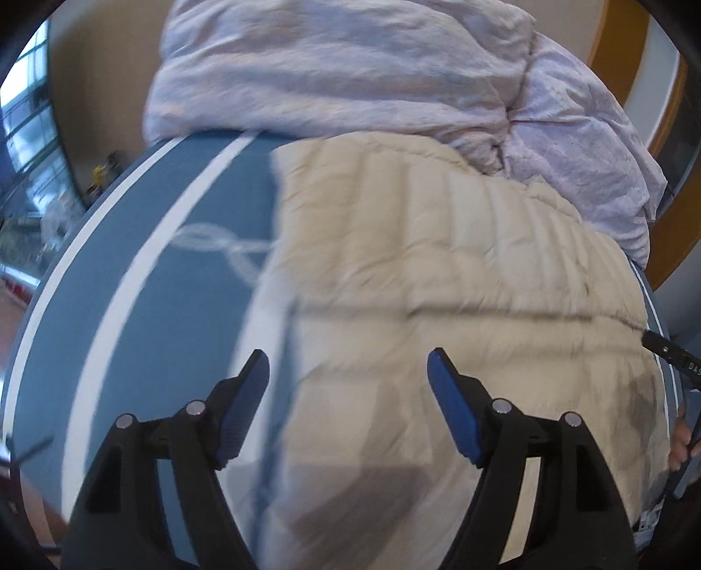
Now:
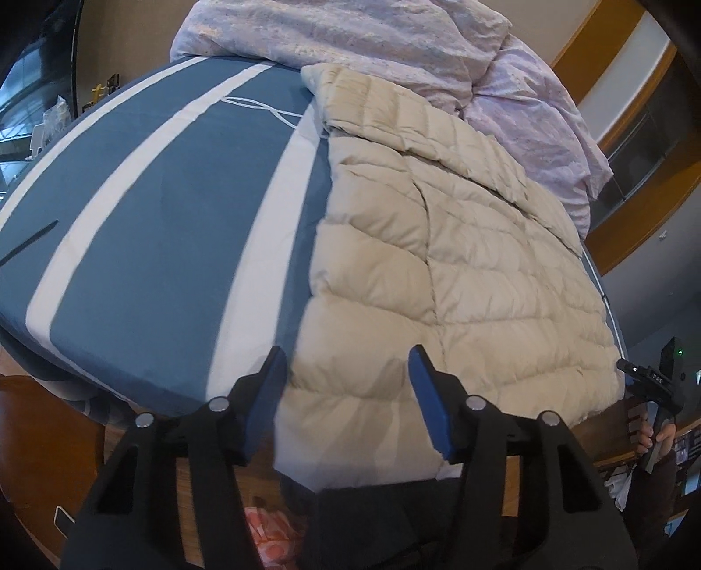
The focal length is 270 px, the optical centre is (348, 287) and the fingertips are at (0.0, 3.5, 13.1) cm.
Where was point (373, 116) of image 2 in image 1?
[360, 254]
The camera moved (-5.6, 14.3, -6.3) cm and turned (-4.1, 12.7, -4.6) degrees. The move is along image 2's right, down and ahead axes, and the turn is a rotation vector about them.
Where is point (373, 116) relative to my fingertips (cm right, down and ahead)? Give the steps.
In image 1: (360, 254)
Lens distortion: too large to triangulate
Depth by eye ≈ 24.7 cm
Right of the camera ≈ 2.7 cm
Down from the camera ≈ -18.3 cm
From the fingertips = (right, down, depth) − fingertips = (2.7, -18.3, 24.7) − (0.0, 3.5, 13.1) = (2.7, -21.8, 11.6) cm
Would the fingertips close on that exact spot? no
